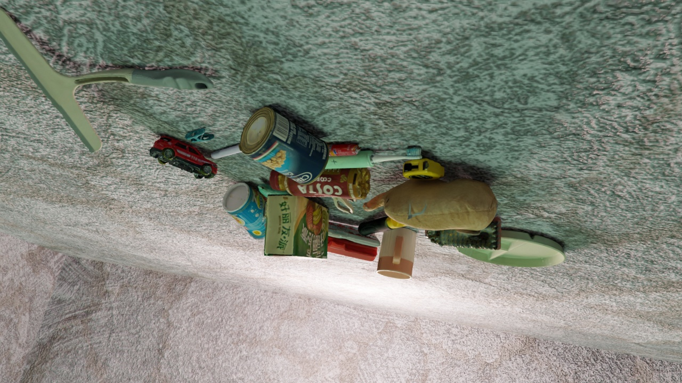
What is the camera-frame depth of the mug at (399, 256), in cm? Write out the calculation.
Edges: (400, 228), (393, 277)
Actual size across the line of sight ≈ 11.6 cm
Size in pixels = √((400 − 393)² + (277 − 228)²) = 49 px
Focal length ≈ 490 px
Distance from the camera = focal length × actual size ÷ size in pixels = 490 × 11.6 ÷ 49 = 116.0 cm
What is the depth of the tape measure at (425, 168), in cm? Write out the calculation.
Edges: (402, 168), (444, 168)
Actual size across the line of sight ≈ 6.3 cm
Size in pixels = 444 − 402 = 42 px
Distance from the camera = focal length × actual size ÷ size in pixels = 490 × 6.3 ÷ 42 = 73.5 cm
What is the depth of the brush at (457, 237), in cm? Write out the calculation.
Edges: (425, 235), (500, 221)
Actual size across the line of sight ≈ 15.0 cm
Size in pixels = √((500 − 425)² + (235 − 221)²) = 76 px
Distance from the camera = focal length × actual size ÷ size in pixels = 490 × 15.0 ÷ 76 = 96.7 cm
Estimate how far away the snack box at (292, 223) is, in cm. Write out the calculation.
Edges: (266, 227), (328, 227)
Actual size across the line of sight ≈ 12.5 cm
Size in pixels = 328 − 266 = 62 px
Distance from the camera = focal length × actual size ÷ size in pixels = 490 × 12.5 ÷ 62 = 98.8 cm
